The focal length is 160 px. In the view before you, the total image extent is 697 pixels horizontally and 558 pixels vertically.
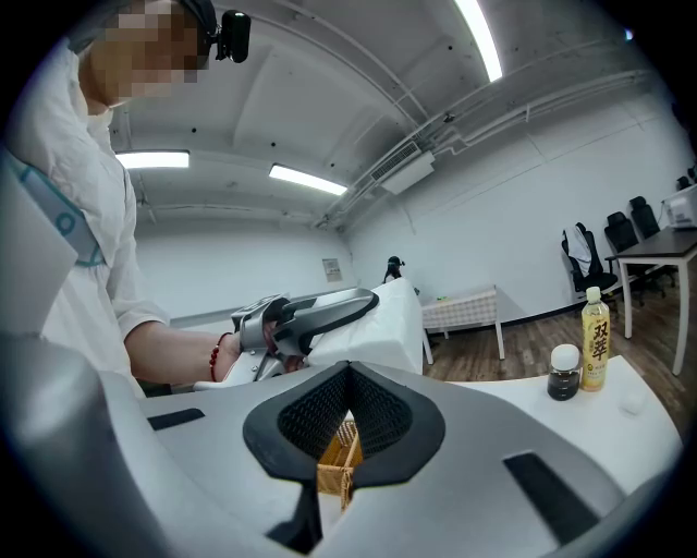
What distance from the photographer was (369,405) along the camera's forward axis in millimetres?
81

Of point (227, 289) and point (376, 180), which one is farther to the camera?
point (376, 180)

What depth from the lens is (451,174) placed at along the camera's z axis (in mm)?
2224

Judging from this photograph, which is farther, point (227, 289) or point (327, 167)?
point (327, 167)

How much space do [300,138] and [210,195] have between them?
1590 mm

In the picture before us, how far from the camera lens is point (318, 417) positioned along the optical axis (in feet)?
0.238

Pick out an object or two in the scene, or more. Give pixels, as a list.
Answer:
- tissue (398, 322)

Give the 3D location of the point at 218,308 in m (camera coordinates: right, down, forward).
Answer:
(-1.910, 0.430, 2.002)

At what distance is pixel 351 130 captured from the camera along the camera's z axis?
73.79 inches

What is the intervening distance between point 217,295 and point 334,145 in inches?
111.95

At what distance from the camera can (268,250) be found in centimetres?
274.8

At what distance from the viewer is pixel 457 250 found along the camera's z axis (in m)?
2.359

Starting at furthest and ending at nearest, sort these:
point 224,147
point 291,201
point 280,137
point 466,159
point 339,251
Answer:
point 339,251 → point 291,201 → point 466,159 → point 280,137 → point 224,147

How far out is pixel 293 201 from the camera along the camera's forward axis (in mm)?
2911

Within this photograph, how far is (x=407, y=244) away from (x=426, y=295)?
3.337ft

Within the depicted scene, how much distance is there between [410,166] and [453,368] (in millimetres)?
2849

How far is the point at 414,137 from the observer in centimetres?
188.2

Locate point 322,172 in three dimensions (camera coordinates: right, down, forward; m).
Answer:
(-0.465, -1.831, 2.521)
